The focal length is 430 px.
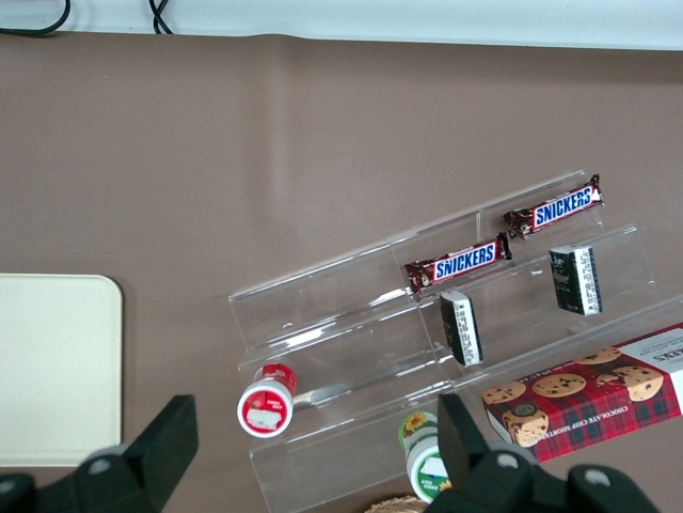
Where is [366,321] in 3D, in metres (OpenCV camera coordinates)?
(0.025, 0.092, 0.573)

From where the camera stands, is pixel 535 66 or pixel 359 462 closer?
pixel 359 462

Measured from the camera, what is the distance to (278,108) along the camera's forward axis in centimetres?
56.8

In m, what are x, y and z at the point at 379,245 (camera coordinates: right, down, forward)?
(0.043, -0.011, 0.578)

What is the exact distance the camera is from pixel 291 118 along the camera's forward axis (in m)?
0.57

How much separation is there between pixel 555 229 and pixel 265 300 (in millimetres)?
403

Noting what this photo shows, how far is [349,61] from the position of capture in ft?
1.88

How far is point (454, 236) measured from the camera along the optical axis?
58.2 cm

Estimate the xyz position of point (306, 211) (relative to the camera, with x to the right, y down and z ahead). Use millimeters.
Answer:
(-56, -57, 574)

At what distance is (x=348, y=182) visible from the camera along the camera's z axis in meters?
0.57

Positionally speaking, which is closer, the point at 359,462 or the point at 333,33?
the point at 359,462

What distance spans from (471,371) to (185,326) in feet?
1.23

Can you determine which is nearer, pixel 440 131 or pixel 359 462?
pixel 359 462

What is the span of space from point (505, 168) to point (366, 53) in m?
0.24

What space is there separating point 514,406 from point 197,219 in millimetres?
437

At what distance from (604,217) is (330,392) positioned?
45.0cm

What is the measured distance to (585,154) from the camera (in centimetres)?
59.0

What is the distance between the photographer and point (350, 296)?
57.9 centimetres

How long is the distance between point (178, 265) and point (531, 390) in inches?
17.72

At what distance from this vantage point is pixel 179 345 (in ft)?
1.88

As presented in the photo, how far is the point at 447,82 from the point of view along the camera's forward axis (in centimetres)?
58.0
